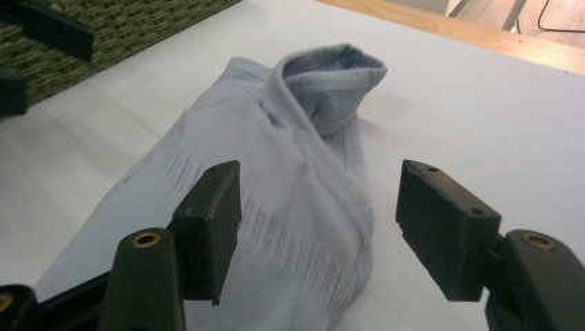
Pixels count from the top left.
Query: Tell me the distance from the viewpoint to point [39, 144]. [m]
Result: 0.265 meters.
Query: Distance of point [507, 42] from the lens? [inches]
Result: 14.6 inches.
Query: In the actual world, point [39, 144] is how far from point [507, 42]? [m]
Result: 0.523 meters.
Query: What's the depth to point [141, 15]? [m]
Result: 0.340 meters.
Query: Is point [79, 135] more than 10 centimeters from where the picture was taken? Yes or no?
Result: Yes.
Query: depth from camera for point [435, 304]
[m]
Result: 0.167 meters.
